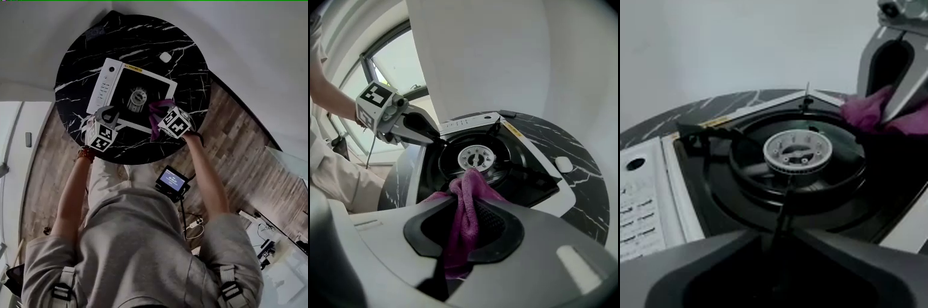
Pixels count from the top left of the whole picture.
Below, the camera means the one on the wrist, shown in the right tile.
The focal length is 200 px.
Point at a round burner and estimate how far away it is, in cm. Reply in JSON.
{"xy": [796, 151], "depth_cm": 20.6}
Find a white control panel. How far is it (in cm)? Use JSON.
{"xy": [636, 205], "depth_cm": 14.0}
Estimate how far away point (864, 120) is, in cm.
18.4
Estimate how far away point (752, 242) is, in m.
0.09
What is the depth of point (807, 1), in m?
0.74
